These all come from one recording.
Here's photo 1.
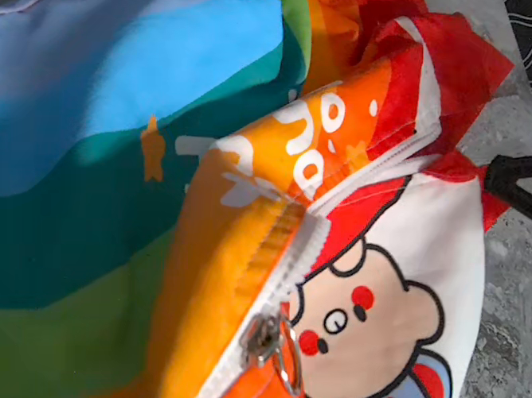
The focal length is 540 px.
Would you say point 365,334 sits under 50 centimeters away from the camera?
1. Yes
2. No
1. Yes

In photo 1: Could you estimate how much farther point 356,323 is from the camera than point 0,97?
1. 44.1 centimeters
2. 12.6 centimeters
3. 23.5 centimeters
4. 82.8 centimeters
2. 12.6 centimeters

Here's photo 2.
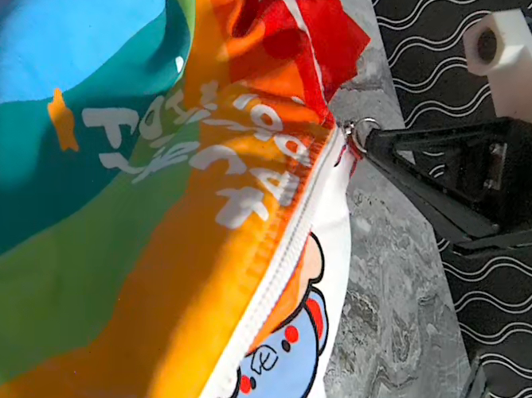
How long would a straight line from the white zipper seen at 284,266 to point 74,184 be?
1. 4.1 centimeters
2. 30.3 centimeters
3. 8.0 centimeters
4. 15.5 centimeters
3. 8.0 centimeters

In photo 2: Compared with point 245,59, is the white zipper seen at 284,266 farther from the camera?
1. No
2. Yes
1. No

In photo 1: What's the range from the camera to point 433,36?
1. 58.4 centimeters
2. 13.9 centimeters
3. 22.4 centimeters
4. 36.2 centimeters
4. 36.2 centimeters

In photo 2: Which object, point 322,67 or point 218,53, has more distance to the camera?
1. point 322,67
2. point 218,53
1. point 322,67

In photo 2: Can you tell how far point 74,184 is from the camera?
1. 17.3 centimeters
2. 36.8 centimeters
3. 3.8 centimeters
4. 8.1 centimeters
1. 17.3 centimeters

